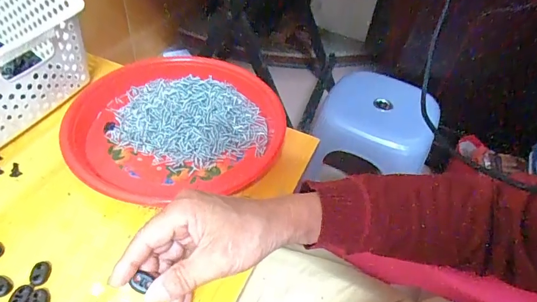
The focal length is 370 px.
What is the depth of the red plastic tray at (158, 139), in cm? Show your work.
Edge pixels: (60, 148), (285, 111)
True size ≈ 28.3 cm
Apparent size = √((285 - 60)² + (148 - 111)²) = 228 px
Depth = focal length · true size / apparent size = 370 · 28.3 / 228 = 45.9 cm
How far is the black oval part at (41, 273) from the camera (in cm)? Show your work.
Edge pixels: (40, 261), (40, 285)
True size ≈ 2.1 cm
Apparent size = 285 - 261 = 24 px
Depth = focal length · true size / apparent size = 370 · 2.1 / 24 = 32.4 cm
